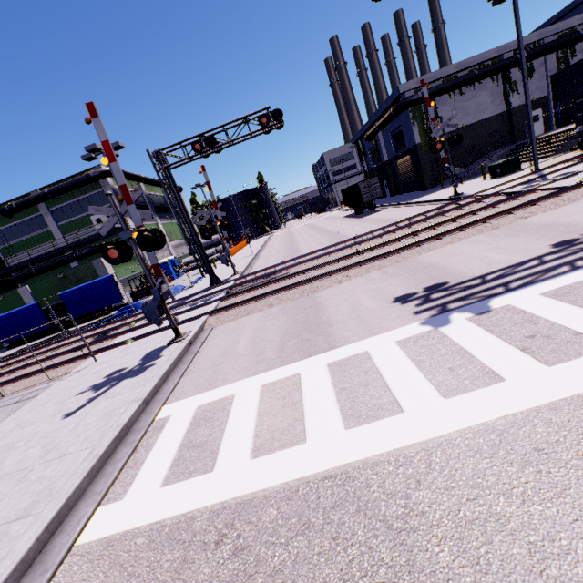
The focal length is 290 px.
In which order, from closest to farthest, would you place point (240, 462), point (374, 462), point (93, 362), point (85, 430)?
point (374, 462) < point (240, 462) < point (85, 430) < point (93, 362)

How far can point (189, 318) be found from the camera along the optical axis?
1216 cm

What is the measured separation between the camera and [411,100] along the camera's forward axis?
28.7 metres

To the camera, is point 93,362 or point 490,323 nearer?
point 490,323

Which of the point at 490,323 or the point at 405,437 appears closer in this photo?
the point at 405,437

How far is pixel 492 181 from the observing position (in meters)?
20.4

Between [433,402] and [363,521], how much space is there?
1.80 m

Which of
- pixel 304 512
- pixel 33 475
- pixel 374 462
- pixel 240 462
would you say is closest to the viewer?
pixel 304 512

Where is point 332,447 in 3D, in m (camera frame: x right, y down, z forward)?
(0.53, 2.04, 3.81)

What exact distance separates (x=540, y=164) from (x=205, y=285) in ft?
85.2

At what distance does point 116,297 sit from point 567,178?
2600 cm

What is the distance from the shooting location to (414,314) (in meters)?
6.48

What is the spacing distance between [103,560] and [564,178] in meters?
19.2

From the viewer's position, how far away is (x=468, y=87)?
29.8 metres

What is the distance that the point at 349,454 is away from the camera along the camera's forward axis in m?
3.62

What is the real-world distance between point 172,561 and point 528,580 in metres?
3.25

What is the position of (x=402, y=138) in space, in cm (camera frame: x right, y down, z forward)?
(1309, -1804, 3447)

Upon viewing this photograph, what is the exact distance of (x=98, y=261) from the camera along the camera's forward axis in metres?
27.7

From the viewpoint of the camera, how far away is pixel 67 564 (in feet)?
11.6

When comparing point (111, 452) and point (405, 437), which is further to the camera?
point (111, 452)

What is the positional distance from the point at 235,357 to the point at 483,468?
5854 mm

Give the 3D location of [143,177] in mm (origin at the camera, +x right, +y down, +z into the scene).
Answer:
(-19852, -15332, 39094)

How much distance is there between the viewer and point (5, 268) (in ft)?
107
